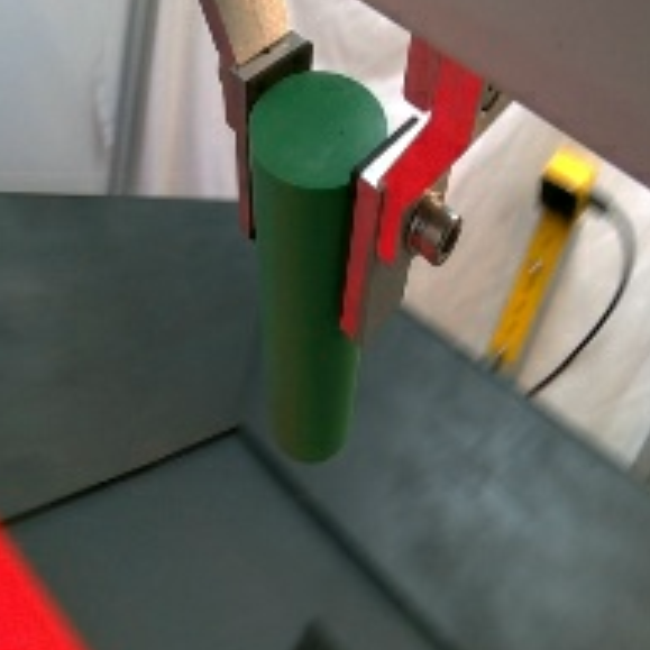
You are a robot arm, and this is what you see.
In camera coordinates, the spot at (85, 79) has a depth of 0.97 metres.
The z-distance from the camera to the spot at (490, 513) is 0.51 metres.
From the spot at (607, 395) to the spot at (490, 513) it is 0.19 metres.
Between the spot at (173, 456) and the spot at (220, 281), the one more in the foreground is the spot at (173, 456).
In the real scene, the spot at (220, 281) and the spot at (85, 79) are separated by 0.57 metres, point to point.
